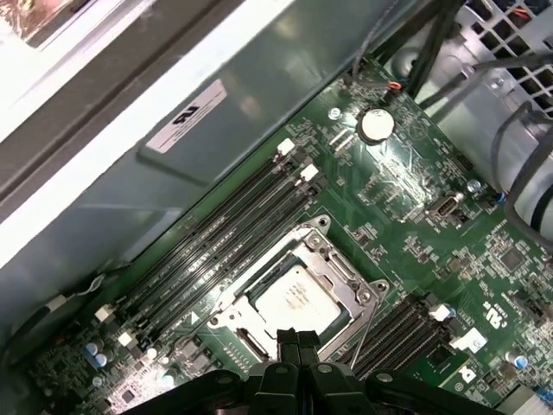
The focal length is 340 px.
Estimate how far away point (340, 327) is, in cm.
21.6
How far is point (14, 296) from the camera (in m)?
0.131
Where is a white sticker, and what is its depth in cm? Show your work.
Pixel: (212, 97)
Edge pixels: (154, 149), (223, 86)
Apparent size = √((223 - 154)² + (149 - 86)²) = 93 px
Actual size ≈ 3.0 cm
Depth = focal length · actual size / apparent size = 340 · 3.0 / 93 = 11.0 cm
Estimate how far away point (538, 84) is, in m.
0.214
